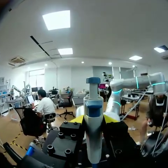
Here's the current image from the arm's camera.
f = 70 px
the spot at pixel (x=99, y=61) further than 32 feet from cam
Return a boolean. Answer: false
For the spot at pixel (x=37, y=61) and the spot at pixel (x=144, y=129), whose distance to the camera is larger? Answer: the spot at pixel (x=37, y=61)
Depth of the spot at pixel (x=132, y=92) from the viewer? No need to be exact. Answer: 11 feet
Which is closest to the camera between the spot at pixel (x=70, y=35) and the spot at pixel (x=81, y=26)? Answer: the spot at pixel (x=81, y=26)
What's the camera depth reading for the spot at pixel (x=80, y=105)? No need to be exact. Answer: 6 feet
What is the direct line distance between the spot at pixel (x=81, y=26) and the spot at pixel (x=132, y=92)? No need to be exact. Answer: 13 feet
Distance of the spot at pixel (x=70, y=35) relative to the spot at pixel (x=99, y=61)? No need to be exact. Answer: 9 feet
